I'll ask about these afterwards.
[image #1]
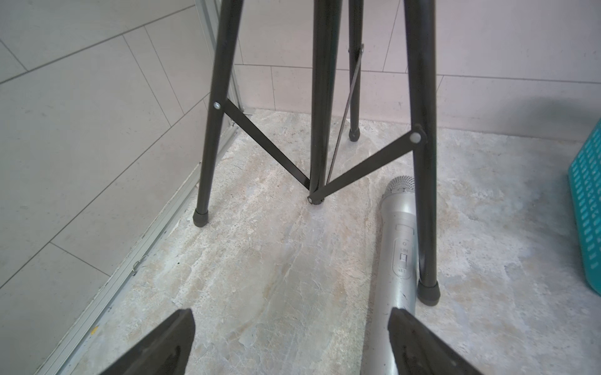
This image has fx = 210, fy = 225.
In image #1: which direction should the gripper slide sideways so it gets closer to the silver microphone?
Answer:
Right
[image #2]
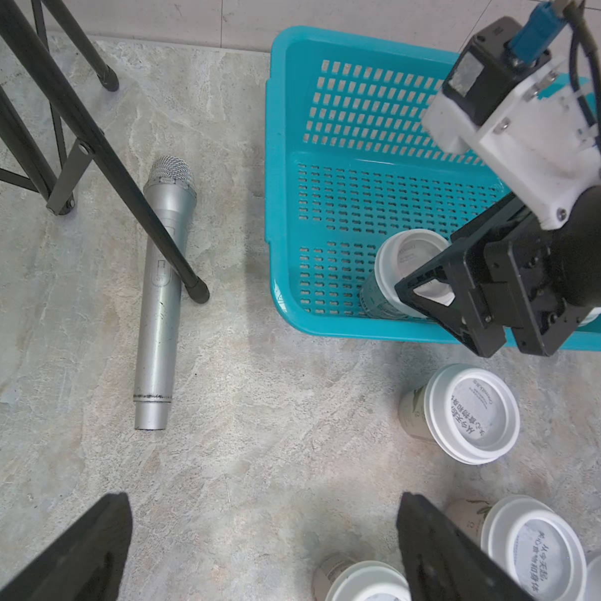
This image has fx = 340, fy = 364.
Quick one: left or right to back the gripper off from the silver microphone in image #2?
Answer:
Right
